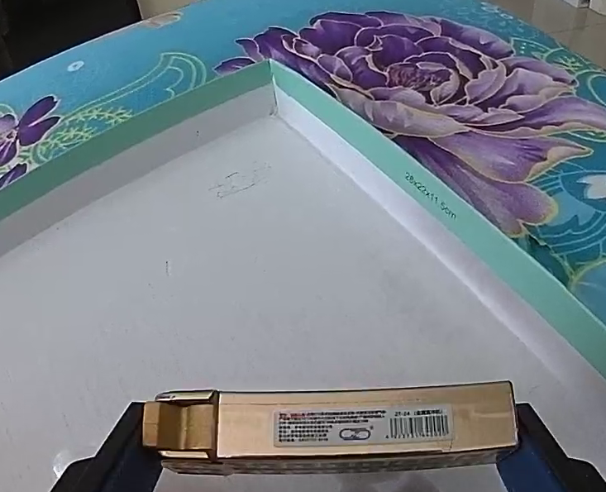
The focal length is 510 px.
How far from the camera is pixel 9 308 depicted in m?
0.191

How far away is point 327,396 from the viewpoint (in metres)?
0.102

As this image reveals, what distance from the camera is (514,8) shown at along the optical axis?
51.92 inches

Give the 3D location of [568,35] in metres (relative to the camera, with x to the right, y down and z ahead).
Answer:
(0.743, -0.610, 1.212)

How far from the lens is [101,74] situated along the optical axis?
0.306m

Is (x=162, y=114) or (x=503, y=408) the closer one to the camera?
(x=503, y=408)

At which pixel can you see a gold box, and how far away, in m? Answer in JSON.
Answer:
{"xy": [337, 432], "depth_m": 0.098}

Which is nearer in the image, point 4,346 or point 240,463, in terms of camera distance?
point 240,463

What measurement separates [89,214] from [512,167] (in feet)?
0.631

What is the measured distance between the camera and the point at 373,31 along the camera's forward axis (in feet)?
0.986

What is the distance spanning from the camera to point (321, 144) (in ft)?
0.751

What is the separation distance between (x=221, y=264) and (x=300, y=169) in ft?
0.196

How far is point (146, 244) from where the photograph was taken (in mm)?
205

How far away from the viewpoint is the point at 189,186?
22.5 cm

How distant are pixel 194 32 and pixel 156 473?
0.302 meters

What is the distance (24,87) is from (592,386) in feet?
1.233

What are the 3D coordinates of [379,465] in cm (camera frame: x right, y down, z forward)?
(1.6, 4.6, 9.9)

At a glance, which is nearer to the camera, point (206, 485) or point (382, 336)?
point (206, 485)
